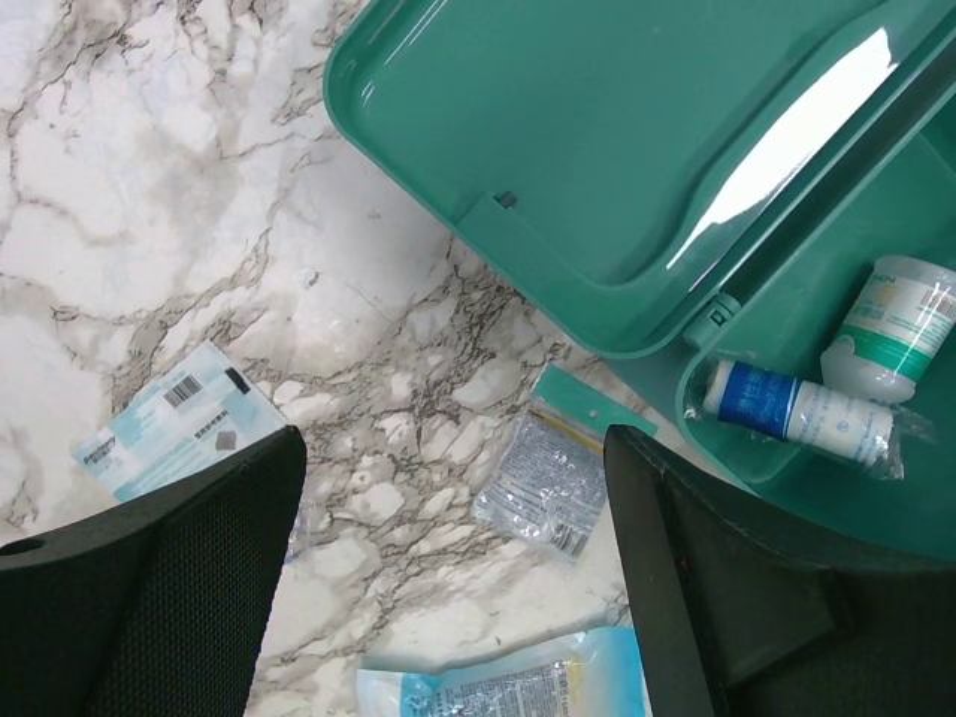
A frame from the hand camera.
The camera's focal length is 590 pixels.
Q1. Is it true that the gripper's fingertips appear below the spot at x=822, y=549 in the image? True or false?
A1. False.

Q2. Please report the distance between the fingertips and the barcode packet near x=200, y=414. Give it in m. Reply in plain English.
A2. The Euclidean distance from the gripper fingertips to the barcode packet near x=200, y=414 is 0.219 meters.

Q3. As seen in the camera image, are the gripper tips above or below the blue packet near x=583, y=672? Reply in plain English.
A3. The gripper tips appear above the blue packet near x=583, y=672 in the camera image.

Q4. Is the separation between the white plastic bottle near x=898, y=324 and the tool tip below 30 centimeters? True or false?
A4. true

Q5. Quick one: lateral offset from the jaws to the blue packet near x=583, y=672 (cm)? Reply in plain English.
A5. Measured left/right from the fingertips, the blue packet near x=583, y=672 sits 6.7 centimeters to the right.

